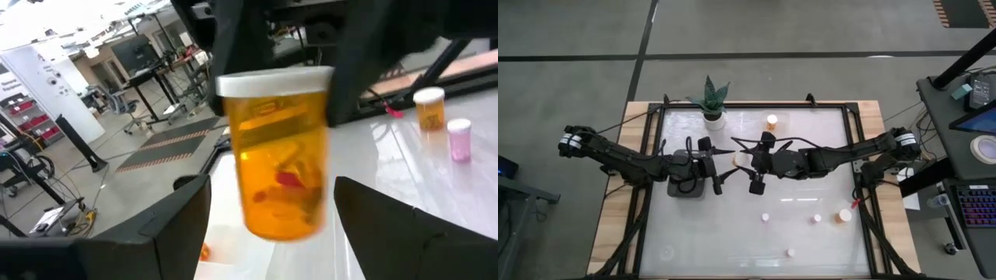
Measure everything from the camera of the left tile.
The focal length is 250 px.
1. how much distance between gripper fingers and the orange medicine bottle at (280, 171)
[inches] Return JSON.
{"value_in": 0.5}
